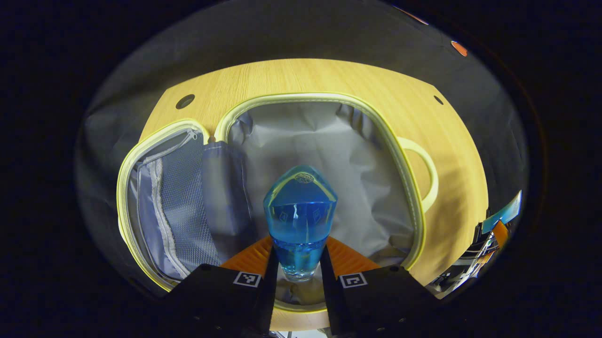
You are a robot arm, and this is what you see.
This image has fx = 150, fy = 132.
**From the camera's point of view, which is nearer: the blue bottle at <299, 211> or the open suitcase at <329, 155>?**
the blue bottle

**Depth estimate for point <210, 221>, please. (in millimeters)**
122 mm

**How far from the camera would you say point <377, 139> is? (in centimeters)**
20 cm

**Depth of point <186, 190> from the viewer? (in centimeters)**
16 cm

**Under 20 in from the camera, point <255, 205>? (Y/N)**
Y

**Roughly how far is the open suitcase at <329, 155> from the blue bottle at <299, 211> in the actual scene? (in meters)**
0.16 m

